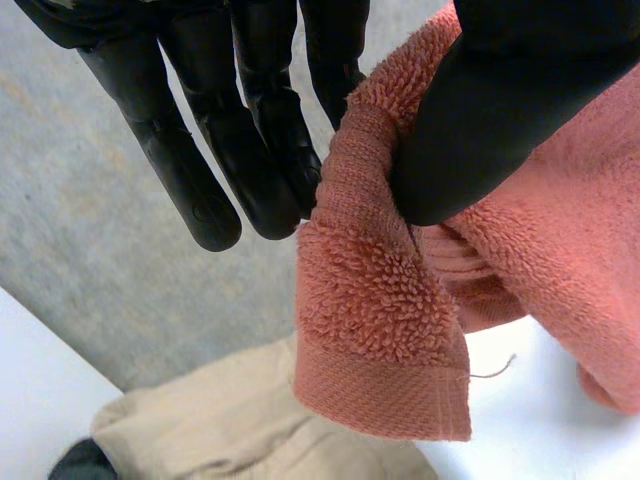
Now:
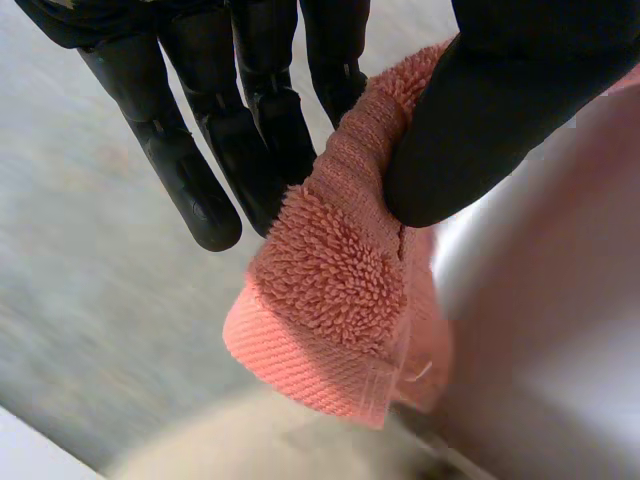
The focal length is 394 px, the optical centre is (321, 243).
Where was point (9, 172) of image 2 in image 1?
[71, 146]
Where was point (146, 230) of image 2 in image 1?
[173, 210]
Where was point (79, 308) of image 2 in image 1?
[112, 261]
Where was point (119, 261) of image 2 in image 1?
[148, 230]
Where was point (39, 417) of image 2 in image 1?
[70, 336]
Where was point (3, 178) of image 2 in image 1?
[66, 150]
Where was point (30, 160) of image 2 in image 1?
[89, 139]
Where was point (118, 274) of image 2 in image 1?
[146, 240]
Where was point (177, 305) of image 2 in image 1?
[187, 270]
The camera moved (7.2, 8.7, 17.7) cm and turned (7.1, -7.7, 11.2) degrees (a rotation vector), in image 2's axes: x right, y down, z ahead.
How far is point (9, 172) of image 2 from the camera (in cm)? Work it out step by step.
In image 1: (71, 146)
Lens distortion: small
With the camera's turn undone = (71, 146) rotated by (-7.1, 7.7, -11.2) degrees = (135, 242)
Disparity in x = 135 − 9 = 126 px
Pixels from centre = 135 − 321 = -186 px
Depth = (focal length × move right − pixels from centre × move ahead) / disparity = (394 × 7.2 − (-186) × 17.7) / 126 = (2836.8 − (-3292.2)) / 126 = 6129 / 126 = 48.6 cm
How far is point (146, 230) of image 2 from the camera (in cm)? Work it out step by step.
In image 1: (173, 210)
Lens distortion: small
With the camera's turn undone = (173, 210) rotated by (-7.1, 7.7, -11.2) degrees = (232, 282)
Disparity in x = 232 − 146 = 86 px
Pixels from centre = 232 − 321 = -89 px
Depth = (focal length × move right − pixels from centre × move ahead) / disparity = (394 × 7.2 − (-89) × 17.7) / 86 = (2836.8 − (-1575.3)) / 86 = 4412.1 / 86 = 51.3 cm
